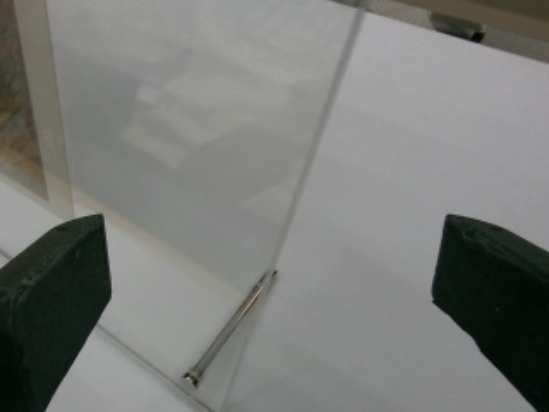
How distant is the spot near (194, 129) from the surface at (168, 290)? Answer in a sentence.
Answer: Measured point to point, the surface at (168, 290) and the spot near (194, 129) are 13 cm apart.
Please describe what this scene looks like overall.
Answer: A clear, see-through structure with flat sides stands on a plain white surface, with a thin, shiny rod-like object lying near its lower edge. Two dark gripper fingers reach in from the left and right. The view is tilted, and a bit of the background shows along the top and left.
Can you tell how far the spot near (194, 129) is from the camera? Answer in a sentence.
Answer: The spot near (194, 129) appears at a camera distance of 26 cm.
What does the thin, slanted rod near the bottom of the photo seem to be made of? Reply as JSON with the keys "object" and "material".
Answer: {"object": "thin rod", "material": "metal"}
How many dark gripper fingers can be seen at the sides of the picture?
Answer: Two gripper fingers.
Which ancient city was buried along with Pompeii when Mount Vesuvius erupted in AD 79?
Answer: Herculaneum was also buried by the eruption of Mount Vesuvius in AD 79.
What's the depth of the surface at (168, 290) in this frame? Answer in a sentence.
Answer: The image puts the surface at (168, 290) at a depth of 17 cm.
